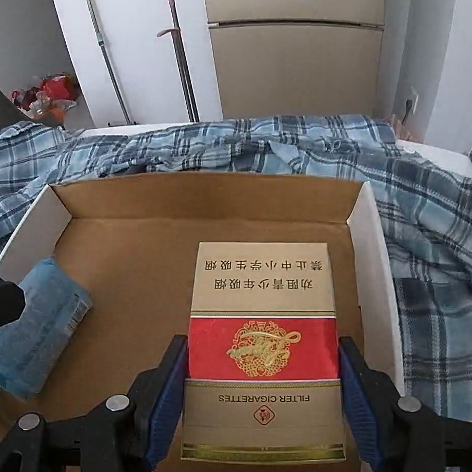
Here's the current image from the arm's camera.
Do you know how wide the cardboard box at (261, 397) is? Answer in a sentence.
The estimated width of the cardboard box at (261, 397) is 53 millimetres.
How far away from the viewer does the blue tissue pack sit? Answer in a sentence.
Seen from the camera, the blue tissue pack lies at a depth of 128 millimetres.
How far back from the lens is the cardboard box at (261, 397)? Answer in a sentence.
The distance from the camera to the cardboard box at (261, 397) comes out to 100 millimetres.
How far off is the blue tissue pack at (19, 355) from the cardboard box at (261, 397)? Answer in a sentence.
Taking depth into account, the cardboard box at (261, 397) and the blue tissue pack at (19, 355) are 133 millimetres apart.
